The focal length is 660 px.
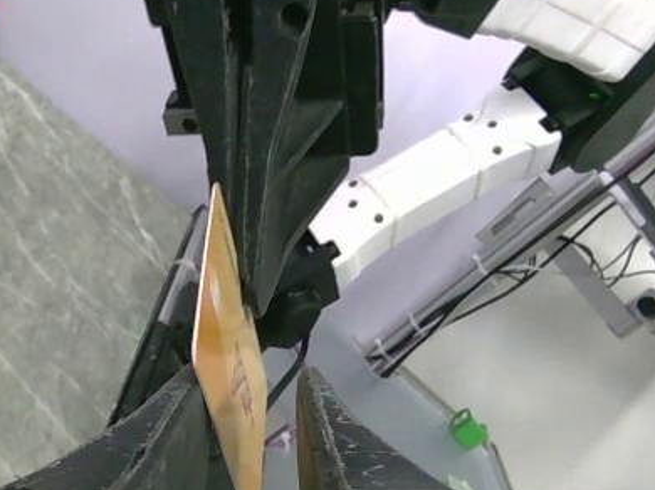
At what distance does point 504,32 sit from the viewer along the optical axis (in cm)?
37.4

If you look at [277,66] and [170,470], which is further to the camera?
[277,66]

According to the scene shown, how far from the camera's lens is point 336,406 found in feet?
0.369

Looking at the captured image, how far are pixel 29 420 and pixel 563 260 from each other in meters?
0.641

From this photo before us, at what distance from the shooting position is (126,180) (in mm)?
692

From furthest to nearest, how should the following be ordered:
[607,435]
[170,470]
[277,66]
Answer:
1. [607,435]
2. [277,66]
3. [170,470]

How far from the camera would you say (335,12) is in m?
0.198

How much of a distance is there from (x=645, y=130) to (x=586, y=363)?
0.441 meters

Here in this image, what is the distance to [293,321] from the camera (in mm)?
466

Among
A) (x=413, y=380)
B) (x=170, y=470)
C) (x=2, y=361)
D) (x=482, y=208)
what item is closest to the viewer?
(x=170, y=470)

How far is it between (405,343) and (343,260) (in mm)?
387

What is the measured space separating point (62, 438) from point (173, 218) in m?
0.365

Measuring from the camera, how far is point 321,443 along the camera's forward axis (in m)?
0.099

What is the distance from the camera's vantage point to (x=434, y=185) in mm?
484

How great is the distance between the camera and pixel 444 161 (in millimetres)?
491

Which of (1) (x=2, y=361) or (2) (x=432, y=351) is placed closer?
(1) (x=2, y=361)

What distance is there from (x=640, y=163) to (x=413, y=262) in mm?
269

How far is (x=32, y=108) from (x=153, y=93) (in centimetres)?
13.4

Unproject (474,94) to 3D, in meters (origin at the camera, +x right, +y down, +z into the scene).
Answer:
(0.156, -0.160, 0.735)

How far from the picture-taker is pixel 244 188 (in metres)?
0.177

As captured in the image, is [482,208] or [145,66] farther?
[482,208]

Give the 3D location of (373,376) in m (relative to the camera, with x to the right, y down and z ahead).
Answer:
(0.057, 0.166, 0.824)

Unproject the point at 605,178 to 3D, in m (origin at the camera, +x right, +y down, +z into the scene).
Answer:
(0.270, -0.063, 0.668)
